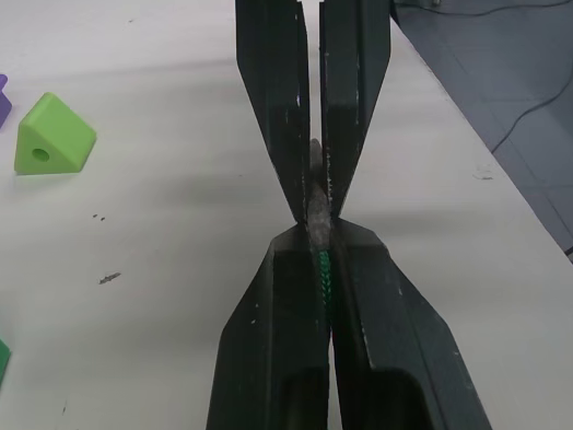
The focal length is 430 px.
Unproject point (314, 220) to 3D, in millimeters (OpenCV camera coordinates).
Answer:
(6, 1, 87)

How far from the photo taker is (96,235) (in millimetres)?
175

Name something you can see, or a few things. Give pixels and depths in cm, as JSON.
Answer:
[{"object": "lime green block", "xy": [51, 136], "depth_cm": 19.5}]

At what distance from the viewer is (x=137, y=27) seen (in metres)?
0.329

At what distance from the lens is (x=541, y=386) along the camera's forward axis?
0.404ft

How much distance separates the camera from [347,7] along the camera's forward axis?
9.4 cm

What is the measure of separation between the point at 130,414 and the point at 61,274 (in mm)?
65

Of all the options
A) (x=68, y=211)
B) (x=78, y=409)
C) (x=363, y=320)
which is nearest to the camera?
(x=363, y=320)

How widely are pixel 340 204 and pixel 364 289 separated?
0.029 metres

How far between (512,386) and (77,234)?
6.47 inches

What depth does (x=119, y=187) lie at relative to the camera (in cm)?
19.6

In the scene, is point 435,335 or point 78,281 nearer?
point 435,335

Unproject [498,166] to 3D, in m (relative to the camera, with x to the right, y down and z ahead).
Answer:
(0.093, -0.021, 0.190)

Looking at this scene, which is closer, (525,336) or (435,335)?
(435,335)

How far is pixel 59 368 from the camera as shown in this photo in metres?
0.136

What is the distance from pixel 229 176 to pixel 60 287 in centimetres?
8.2

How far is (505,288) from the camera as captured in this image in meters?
0.147

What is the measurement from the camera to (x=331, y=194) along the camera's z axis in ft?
0.309
